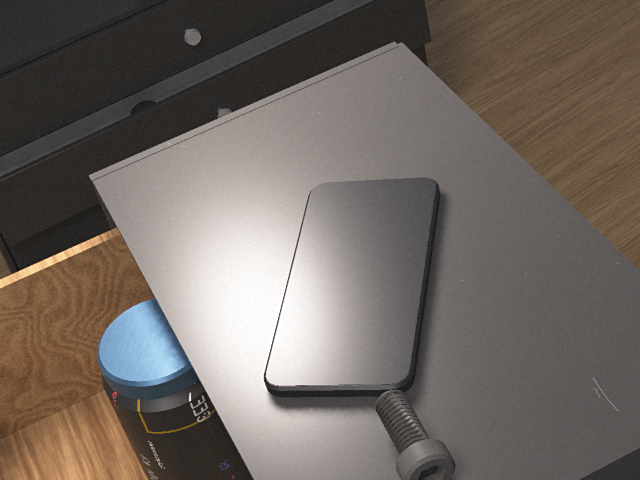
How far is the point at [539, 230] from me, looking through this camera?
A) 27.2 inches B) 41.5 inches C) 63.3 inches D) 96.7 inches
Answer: A
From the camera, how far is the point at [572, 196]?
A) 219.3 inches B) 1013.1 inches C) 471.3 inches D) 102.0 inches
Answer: D
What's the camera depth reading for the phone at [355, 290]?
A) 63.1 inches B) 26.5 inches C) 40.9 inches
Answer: B
